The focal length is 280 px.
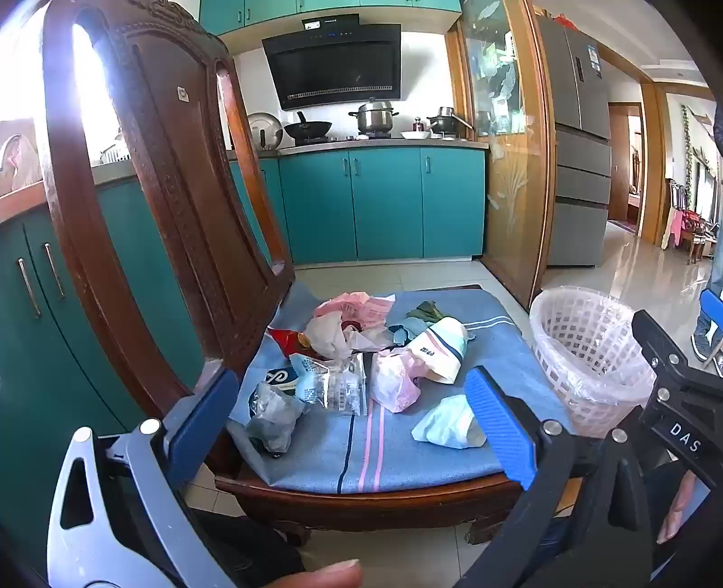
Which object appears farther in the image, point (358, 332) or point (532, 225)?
point (532, 225)

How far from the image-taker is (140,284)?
0.47 meters

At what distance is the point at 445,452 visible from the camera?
9.49 inches

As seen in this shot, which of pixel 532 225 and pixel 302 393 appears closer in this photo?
pixel 302 393

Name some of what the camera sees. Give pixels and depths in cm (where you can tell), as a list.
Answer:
- clear printed packet (337, 385)
- crumpled grey wrapper (274, 419): 26.2 cm
- blue seat cover (362, 457): 25.3 cm
- wooden chair (181, 190): 25.0 cm
- pale blue mask (445, 423): 24.6 cm
- pink bag (398, 378): 29.7 cm

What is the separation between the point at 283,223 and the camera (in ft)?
5.32

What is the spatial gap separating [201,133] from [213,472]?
41.9 cm

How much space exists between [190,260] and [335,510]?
11.78 inches

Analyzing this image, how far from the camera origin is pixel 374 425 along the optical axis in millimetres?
295

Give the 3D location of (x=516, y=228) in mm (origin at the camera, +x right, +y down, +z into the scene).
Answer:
(880, -333, 1260)

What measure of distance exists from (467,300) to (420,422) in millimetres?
303

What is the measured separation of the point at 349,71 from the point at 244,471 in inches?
84.18

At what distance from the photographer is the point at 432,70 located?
5.258 feet

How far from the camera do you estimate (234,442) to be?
0.796 feet

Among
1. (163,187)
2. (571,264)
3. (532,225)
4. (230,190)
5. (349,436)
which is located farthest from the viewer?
(571,264)

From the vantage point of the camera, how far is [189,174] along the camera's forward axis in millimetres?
267

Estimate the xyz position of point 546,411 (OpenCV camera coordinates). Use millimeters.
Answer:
(240, 148, 253)

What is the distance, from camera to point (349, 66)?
1.46 meters
